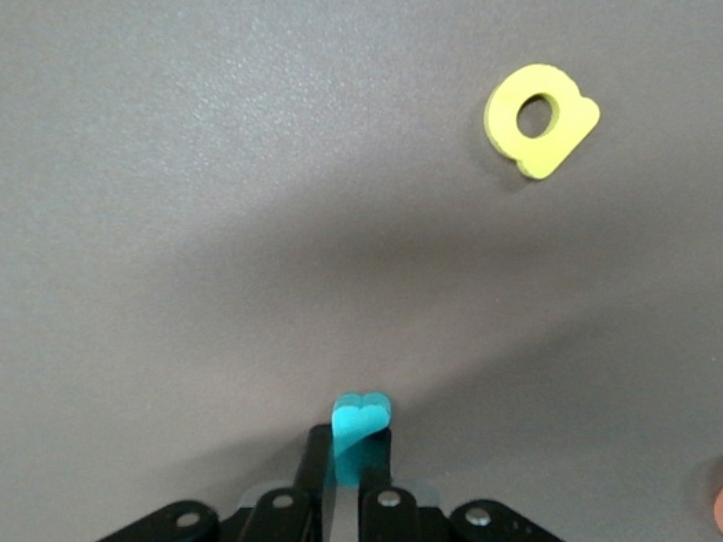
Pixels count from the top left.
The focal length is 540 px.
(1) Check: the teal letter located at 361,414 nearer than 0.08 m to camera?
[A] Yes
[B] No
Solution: [B] No
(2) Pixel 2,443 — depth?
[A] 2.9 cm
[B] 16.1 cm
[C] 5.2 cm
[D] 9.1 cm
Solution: [B] 16.1 cm
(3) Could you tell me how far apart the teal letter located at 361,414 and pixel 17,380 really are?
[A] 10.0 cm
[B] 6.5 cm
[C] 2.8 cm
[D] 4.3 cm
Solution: [A] 10.0 cm
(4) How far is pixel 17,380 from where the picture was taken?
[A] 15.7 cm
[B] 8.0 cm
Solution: [A] 15.7 cm
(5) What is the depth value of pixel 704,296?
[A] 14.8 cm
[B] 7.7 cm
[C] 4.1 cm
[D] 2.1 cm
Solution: [A] 14.8 cm
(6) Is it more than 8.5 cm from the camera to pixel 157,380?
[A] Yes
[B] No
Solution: [A] Yes
